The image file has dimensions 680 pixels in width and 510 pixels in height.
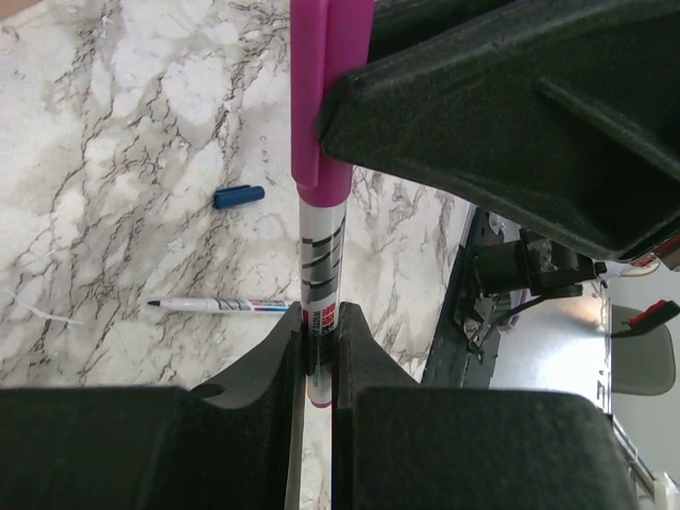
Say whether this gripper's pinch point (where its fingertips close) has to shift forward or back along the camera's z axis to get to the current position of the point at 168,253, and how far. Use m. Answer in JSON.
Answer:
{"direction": "forward", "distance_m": 0.119}

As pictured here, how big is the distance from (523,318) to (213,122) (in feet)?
1.70

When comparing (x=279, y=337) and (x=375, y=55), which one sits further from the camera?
(x=279, y=337)

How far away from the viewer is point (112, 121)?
0.26 meters

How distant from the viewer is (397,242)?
0.44 meters

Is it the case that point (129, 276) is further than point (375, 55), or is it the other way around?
point (129, 276)

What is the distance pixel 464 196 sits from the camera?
8.2cm

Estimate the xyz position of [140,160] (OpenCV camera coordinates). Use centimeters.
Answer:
(-13.1, -6.4, 26.6)

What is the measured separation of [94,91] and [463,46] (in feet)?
0.88

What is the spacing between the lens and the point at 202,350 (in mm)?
272

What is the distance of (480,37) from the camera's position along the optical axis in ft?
0.20

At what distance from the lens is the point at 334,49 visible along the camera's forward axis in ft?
0.19

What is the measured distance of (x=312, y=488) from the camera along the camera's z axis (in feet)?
1.02

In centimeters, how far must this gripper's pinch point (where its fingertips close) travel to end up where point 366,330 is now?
3.8

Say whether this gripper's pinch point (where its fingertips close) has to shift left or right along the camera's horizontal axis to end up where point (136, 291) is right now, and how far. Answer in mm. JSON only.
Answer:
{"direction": "left", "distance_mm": 118}

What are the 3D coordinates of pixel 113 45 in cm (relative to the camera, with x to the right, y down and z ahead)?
(-14.9, -13.9, 26.6)

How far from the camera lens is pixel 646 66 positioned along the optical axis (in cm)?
7.0

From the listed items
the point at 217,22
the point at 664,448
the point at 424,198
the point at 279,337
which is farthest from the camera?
the point at 664,448

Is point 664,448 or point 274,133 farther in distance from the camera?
point 664,448

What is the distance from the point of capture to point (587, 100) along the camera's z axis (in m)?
0.07

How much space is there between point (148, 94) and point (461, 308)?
38.6cm

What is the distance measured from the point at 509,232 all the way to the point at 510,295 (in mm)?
114

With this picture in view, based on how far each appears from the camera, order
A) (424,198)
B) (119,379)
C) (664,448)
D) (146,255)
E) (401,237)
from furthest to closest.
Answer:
1. (664,448)
2. (424,198)
3. (401,237)
4. (146,255)
5. (119,379)

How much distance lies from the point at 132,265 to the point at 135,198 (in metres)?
0.04

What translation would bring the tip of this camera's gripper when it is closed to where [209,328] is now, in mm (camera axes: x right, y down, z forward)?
(-82, 27, 129)

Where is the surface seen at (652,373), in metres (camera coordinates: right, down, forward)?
(1.004, 0.366, 1.338)

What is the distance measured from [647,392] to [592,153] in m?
1.62
